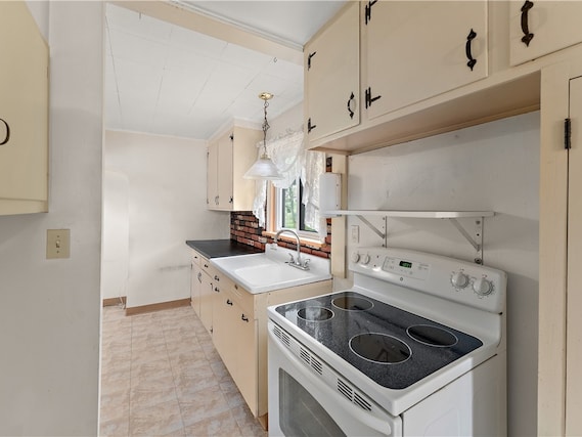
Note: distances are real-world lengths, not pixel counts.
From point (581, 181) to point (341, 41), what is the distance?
113cm

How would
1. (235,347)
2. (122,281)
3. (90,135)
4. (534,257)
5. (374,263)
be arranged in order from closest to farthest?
(534,257) → (90,135) → (374,263) → (235,347) → (122,281)

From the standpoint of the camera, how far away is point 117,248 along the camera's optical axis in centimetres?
378

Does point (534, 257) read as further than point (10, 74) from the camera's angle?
Yes

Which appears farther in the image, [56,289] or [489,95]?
[56,289]

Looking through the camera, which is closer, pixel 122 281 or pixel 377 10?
pixel 377 10

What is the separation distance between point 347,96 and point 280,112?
1.47 meters

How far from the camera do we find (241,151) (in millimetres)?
2973

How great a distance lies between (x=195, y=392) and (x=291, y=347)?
1.39 m

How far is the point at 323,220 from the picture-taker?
6.59 feet

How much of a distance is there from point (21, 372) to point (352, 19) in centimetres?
209

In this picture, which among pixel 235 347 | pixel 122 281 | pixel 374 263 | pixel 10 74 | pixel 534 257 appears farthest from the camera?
pixel 122 281

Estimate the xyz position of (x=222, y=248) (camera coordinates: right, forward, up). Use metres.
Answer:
(-0.81, 3.20, -0.35)

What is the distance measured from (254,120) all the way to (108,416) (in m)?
2.79

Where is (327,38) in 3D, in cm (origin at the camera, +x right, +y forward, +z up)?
(19, 140, 94)

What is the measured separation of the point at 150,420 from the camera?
5.96 feet

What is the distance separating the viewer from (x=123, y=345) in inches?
109

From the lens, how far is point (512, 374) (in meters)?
1.06

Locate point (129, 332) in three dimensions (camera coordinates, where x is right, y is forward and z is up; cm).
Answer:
(-181, 305, -128)

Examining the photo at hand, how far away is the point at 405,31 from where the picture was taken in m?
1.01

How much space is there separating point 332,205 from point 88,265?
136cm

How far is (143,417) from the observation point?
1.84 metres

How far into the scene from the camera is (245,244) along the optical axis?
3512mm
